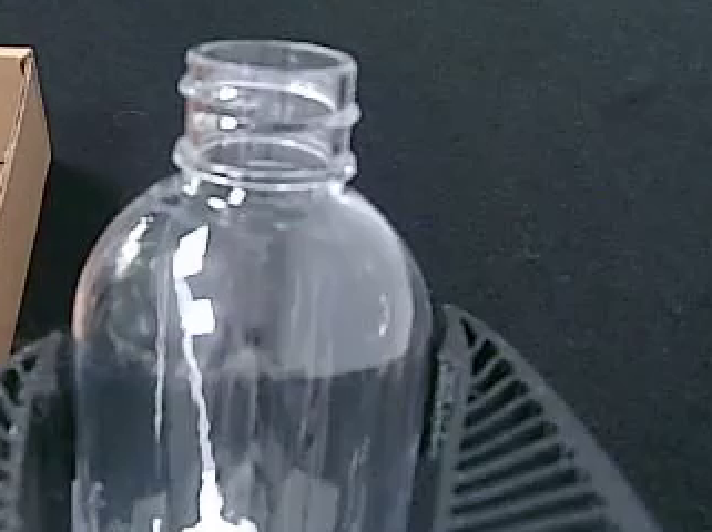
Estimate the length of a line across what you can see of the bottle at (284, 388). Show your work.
Actual span ≈ 4.2 cm
Endpoints: (75, 387), (426, 389)
Apparent span = √((426 − 75)² + (389 − 387)²) = 351 px
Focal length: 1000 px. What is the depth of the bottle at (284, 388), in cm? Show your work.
Depth = focal length × actual span ÷ apparent span = 1000 × 4.2 ÷ 351 = 12.0 cm
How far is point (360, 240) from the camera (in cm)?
11.9
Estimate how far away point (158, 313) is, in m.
0.114
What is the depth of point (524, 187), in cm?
35.6
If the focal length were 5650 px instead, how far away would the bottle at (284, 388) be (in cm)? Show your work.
Depth = focal length × actual span ÷ apparent span = 5650 × 4.2 ÷ 351 = 67.6 cm
